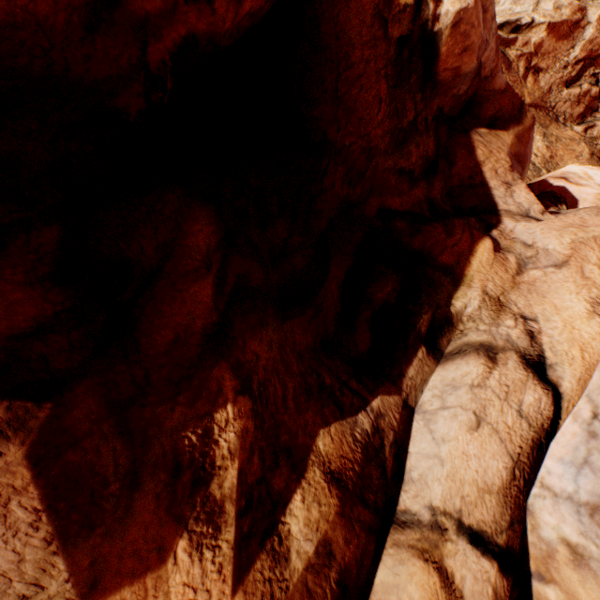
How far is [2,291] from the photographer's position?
2240 mm

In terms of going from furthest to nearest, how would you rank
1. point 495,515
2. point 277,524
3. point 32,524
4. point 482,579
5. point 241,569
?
point 495,515, point 482,579, point 277,524, point 241,569, point 32,524

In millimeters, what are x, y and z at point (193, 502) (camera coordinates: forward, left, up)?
(2441, 866, -1644)

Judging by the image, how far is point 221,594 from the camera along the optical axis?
7.70ft

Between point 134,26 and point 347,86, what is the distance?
3482 millimetres

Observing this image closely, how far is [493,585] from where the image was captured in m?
3.12

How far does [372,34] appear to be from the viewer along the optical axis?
4949 millimetres

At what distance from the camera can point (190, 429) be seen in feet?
8.43

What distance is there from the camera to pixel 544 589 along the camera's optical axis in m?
3.55

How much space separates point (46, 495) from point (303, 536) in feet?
6.67

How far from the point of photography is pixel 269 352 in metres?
3.31

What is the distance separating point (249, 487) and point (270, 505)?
0.31 m

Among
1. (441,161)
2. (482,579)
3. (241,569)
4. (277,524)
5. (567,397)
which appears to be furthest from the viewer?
(441,161)

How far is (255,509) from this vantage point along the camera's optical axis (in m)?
2.73

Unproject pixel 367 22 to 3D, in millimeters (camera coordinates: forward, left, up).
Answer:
(4914, -1098, 4553)

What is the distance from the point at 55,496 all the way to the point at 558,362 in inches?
225

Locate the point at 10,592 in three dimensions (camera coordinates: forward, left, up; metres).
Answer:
(1.92, 1.85, -1.87)

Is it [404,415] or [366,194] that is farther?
[366,194]

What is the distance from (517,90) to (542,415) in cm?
1944

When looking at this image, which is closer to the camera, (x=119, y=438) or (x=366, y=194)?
(x=119, y=438)

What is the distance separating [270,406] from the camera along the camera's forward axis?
3.14 meters

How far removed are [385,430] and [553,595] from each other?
8.46 ft
